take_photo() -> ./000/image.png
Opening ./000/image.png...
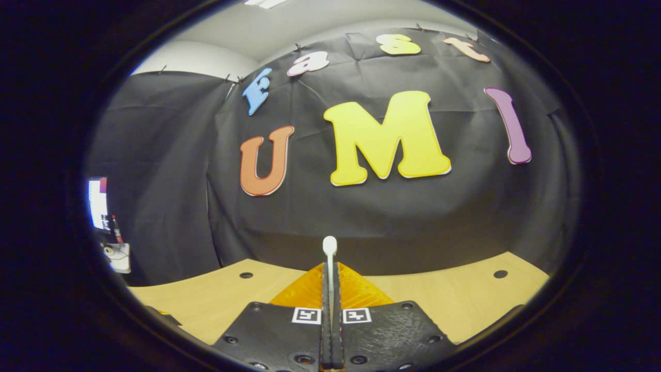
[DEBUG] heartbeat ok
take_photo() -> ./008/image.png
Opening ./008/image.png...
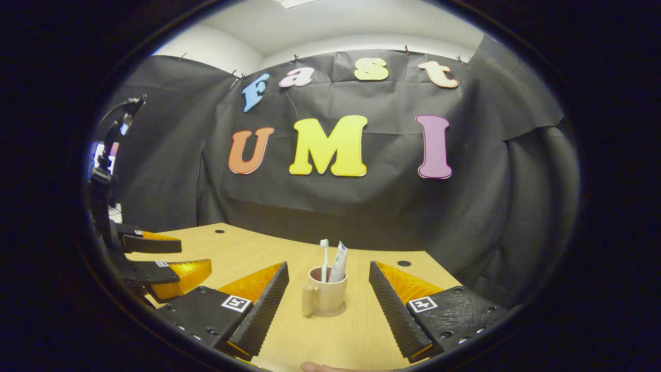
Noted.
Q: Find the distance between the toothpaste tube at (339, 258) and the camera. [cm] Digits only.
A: 27.8
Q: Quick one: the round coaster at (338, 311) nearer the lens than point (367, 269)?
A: yes
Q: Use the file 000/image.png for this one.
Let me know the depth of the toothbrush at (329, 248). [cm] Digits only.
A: 14.8
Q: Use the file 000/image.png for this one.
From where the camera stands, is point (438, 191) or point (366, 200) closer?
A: point (438, 191)
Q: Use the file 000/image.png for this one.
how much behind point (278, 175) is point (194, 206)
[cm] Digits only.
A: 9.6
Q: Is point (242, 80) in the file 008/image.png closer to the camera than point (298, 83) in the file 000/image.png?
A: no
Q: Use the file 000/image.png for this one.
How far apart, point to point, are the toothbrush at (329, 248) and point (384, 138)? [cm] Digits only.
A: 41.5
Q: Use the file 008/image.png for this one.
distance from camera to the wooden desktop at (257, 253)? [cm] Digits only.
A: 55.0
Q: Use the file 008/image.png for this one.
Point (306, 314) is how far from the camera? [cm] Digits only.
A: 24.4
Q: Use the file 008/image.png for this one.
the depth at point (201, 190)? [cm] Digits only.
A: 93.2
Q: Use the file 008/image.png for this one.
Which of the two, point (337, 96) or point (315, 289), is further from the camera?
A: point (337, 96)
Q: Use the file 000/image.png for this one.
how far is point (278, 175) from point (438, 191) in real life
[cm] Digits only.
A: 54.3
